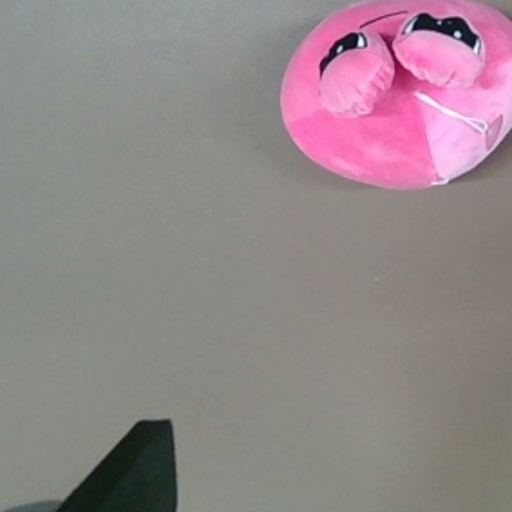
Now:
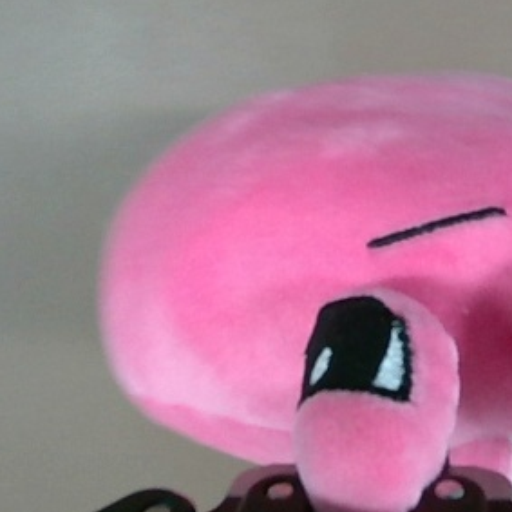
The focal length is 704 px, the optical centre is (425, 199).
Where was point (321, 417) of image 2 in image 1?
moved
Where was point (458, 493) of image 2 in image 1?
on the gripper
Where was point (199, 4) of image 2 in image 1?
out of view
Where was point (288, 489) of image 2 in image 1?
on the gripper
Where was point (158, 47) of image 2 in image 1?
out of view
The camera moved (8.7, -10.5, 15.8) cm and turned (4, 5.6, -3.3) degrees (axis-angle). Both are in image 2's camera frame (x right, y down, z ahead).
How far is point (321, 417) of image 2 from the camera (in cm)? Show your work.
Same point in image 1: it moved, so can't triangulate
Depth: about 11.9 cm
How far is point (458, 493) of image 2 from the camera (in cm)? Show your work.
Same point in image 1: it moves with the camera, so can't triangulate
Depth: about 11.9 cm
